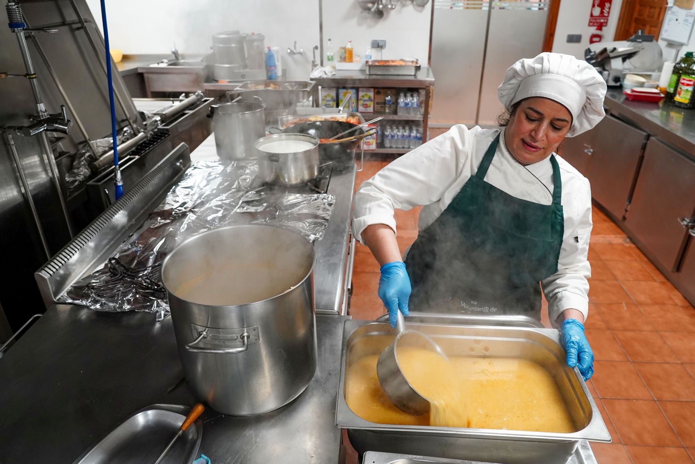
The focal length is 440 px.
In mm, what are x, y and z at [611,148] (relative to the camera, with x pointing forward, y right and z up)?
(3736, 2228, 704)

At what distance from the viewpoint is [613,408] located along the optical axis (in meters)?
2.21

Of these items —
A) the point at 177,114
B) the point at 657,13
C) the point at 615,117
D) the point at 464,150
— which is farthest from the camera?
the point at 657,13

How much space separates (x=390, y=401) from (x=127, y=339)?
0.72 metres

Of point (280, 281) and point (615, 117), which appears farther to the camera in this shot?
point (615, 117)

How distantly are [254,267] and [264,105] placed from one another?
1427 mm

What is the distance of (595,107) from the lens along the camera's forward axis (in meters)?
1.42

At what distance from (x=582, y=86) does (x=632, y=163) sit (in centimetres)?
260

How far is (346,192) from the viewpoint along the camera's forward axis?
6.66 ft

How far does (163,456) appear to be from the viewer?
34.0 inches

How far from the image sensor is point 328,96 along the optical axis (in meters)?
4.92

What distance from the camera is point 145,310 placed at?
128cm

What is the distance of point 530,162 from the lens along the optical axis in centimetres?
148

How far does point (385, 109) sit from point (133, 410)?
4.48 metres

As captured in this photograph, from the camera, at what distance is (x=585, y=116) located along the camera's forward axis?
4.83ft

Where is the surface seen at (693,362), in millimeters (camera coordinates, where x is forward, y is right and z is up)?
(2490, 1945, -734)

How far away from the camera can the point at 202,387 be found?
942 mm

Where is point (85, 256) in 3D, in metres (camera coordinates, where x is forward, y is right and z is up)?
(1.45, -0.86, -0.08)

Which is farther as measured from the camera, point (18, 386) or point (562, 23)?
point (562, 23)

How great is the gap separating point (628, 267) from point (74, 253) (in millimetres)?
3567

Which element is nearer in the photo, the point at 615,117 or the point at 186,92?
the point at 615,117

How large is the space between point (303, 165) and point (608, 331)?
7.04 ft

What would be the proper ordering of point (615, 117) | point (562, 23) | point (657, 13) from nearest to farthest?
1. point (615, 117)
2. point (657, 13)
3. point (562, 23)
